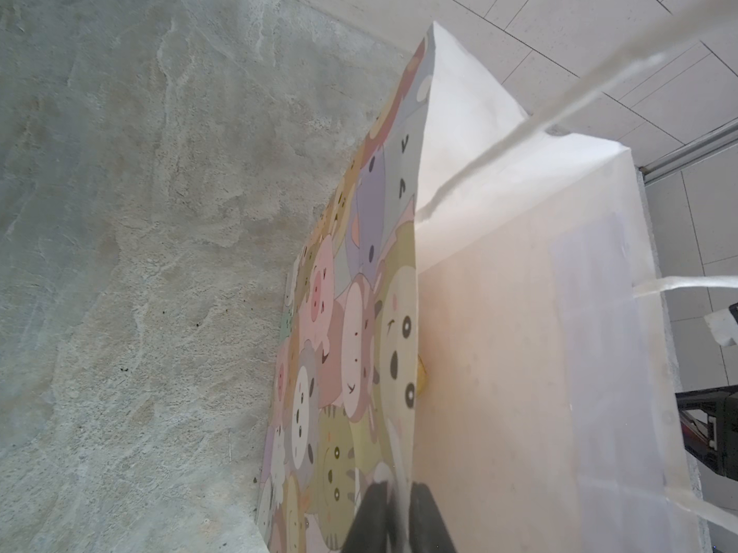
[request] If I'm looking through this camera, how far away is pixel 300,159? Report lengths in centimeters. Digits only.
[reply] 39.0
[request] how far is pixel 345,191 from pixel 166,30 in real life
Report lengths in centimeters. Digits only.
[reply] 31.9
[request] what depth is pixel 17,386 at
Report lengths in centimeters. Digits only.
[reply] 25.7
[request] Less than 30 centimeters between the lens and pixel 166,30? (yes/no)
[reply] No.
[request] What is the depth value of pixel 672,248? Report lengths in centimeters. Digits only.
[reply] 71.1
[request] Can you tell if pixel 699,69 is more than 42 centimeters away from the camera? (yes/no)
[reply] Yes.
